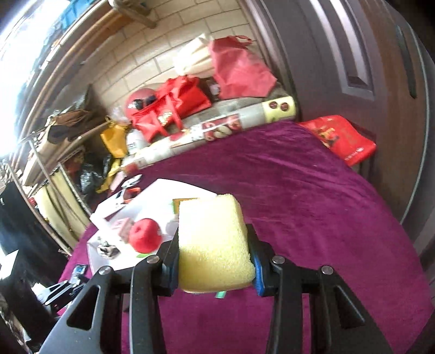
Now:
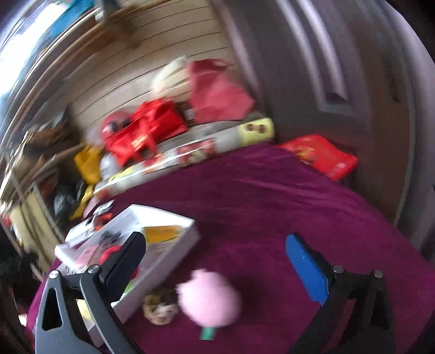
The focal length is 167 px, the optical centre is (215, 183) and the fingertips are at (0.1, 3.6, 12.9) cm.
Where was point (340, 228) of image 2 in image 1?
[344, 213]
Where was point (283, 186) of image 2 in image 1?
[298, 166]
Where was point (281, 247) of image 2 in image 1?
[290, 223]
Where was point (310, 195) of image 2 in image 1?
[322, 177]
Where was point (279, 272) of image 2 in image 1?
[286, 246]
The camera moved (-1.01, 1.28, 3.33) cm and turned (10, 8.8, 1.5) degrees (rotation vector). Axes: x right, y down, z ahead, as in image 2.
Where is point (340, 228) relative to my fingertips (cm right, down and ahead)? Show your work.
Match in image 1: (344, 213)
Lens distortion: significant, but it mostly cancels in the depth
Without the rotation = (344, 213) rotated by (-10, -8.8, -1.5) degrees = (313, 237)
Parallax in x = 313 - 340 = -27 px
Pixels from centre = 313 - 215 = 98 px
Depth = (focal length × move right - pixels from centre × move ahead) / parallax = (167 × (-1.01) - 98 × 3.33) / (-27) = (-168.67 - 326.34) / (-27) = -495.01 / (-27) = 18.3 cm
Right of the camera ≈ 17.9 cm
Down from the camera ≈ 6.4 cm
Offset = (right, down, depth) - fingertips = (17.9, 6.4, 18.3) - (0.1, 3.6, 12.9) = (17.8, 2.8, 5.4) cm
Between the fingers? no
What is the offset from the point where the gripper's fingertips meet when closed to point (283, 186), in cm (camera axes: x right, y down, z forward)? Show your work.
Match in image 1: (298, 166)
Lens distortion: too large to triangulate
Depth by eye ≈ 33.3 cm
Right of the camera ≈ 14.3 cm
Down from the camera ≈ 0.6 cm
Offset = (right, down, depth) - fingertips = (14.3, 0.6, 33.3) - (0.1, 3.6, 12.9) = (14.2, -3.0, 20.4) cm
Between the fingers? no
